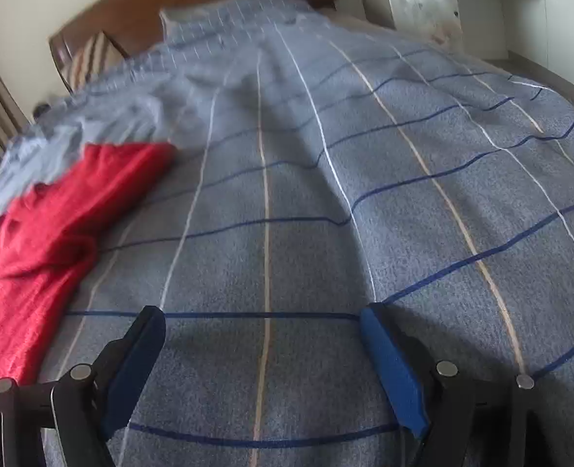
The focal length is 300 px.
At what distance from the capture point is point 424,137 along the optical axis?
148 mm

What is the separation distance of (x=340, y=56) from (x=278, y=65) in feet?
0.338

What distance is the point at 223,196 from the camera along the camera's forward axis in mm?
171

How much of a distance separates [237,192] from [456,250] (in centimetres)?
11.8

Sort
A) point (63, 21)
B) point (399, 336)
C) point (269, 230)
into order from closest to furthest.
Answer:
point (399, 336)
point (269, 230)
point (63, 21)

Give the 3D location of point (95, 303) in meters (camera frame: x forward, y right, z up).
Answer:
(0.132, -0.099, -0.037)

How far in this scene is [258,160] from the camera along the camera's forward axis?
0.187 metres

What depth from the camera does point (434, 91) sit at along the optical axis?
0.168 metres

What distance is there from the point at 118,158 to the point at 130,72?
1.055 meters

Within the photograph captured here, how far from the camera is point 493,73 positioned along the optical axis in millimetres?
179

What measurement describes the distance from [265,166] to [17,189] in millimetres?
552

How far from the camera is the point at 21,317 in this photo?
0.414 feet

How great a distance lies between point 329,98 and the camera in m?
0.212

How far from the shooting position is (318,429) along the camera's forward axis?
3.07 inches

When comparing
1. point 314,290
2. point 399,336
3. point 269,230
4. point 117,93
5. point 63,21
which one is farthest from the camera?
point 63,21

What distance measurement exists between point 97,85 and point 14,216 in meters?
1.060

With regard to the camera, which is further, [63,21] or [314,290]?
[63,21]

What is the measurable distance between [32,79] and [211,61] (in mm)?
2069

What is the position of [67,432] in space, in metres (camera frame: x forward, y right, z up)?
(0.041, -0.047, -0.044)

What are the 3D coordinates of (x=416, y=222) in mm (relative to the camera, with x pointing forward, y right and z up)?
(117, 54, 4)

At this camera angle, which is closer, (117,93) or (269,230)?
(269,230)

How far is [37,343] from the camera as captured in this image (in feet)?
0.367

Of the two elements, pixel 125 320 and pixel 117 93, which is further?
pixel 117 93
